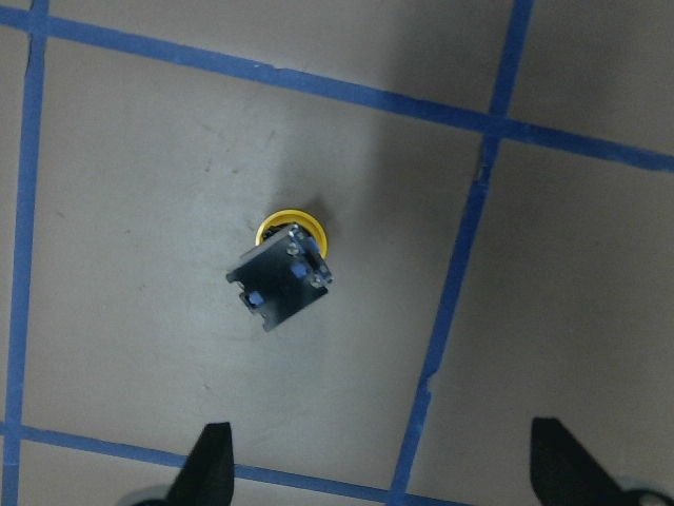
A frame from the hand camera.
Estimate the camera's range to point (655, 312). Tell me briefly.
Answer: The distance between the lens and point (655, 312) is 0.291 m.
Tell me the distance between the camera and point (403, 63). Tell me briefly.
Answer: The camera is separated from point (403, 63) by 0.255 m.
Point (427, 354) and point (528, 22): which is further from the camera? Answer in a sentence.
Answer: In terms of distance to the camera, between point (427, 354) and point (528, 22) the larger belongs to point (427, 354).
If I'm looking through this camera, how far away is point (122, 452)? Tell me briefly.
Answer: Looking through the camera, point (122, 452) is about 0.308 m away.
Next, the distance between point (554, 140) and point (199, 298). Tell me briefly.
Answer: Straight-line distance, point (554, 140) to point (199, 298): 0.218 m.
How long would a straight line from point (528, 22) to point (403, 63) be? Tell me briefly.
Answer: The distance separating point (528, 22) and point (403, 63) is roughly 0.067 m.
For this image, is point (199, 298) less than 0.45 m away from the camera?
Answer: yes
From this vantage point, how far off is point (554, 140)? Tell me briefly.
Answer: Point (554, 140) is at a depth of 0.266 m.
